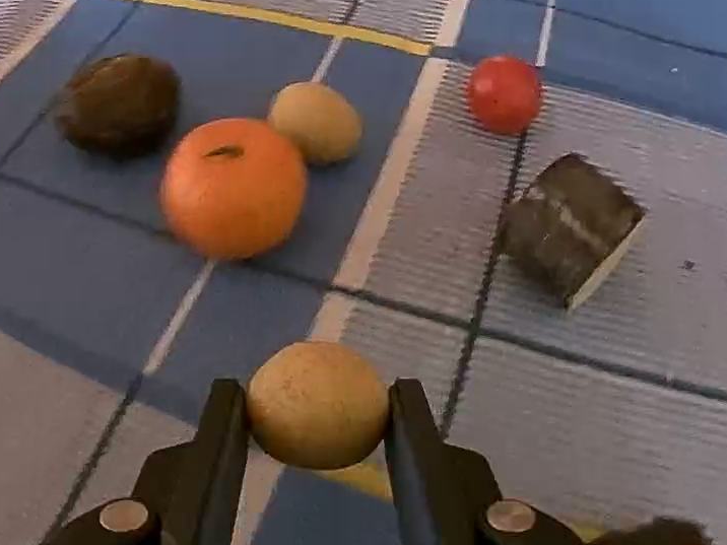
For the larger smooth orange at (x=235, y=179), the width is 3.8 centimetres.
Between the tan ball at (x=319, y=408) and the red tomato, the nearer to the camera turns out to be the tan ball.
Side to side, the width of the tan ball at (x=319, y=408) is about 2.5 centimetres.
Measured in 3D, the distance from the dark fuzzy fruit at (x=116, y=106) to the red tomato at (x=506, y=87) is 12.4 centimetres.
